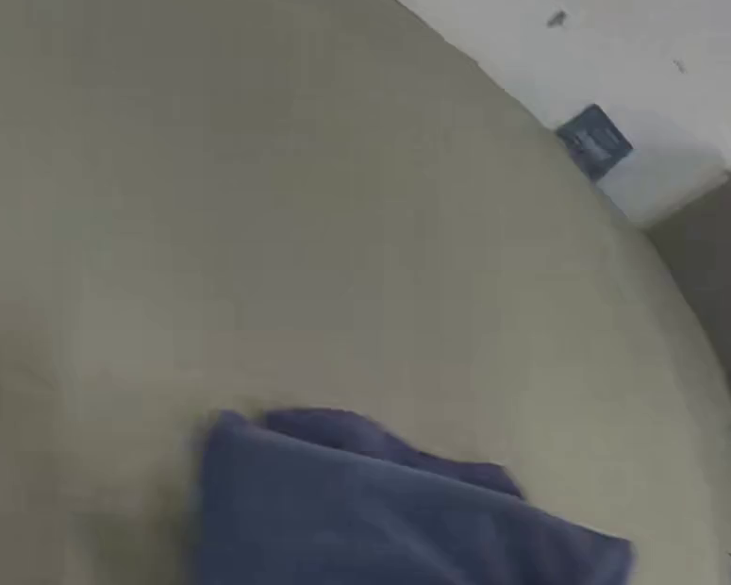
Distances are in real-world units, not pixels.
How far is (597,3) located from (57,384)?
1146 millimetres

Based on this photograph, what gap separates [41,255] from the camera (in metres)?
0.179

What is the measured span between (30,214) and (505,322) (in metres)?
0.318

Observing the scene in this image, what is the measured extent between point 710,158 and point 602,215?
560mm

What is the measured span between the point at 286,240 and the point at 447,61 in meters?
0.649

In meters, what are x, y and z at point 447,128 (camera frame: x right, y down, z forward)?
(0.085, -0.180, 0.568)

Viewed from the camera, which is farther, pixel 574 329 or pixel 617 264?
pixel 617 264

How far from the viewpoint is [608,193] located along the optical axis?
1.301m

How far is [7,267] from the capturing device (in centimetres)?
16.7

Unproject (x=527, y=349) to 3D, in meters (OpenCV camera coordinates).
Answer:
(0.124, 0.040, 0.397)

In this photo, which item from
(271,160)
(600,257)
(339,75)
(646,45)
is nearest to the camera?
(271,160)

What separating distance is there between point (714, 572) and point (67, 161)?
70.9cm

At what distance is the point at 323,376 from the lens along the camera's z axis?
0.238m

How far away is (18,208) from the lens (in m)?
0.182

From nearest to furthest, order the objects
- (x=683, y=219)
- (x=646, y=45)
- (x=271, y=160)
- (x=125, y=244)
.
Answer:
(x=125, y=244) → (x=271, y=160) → (x=646, y=45) → (x=683, y=219)

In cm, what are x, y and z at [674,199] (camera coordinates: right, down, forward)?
(78.1, -28.7, 124.8)

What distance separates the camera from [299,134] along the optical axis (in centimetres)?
34.7

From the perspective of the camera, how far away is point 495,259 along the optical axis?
0.447 m

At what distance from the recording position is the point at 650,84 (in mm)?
1068

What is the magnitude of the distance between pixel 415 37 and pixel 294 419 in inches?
28.22

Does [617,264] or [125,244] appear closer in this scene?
[125,244]

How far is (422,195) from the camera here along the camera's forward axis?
0.417 meters

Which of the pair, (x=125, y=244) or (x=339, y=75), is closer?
(x=125, y=244)
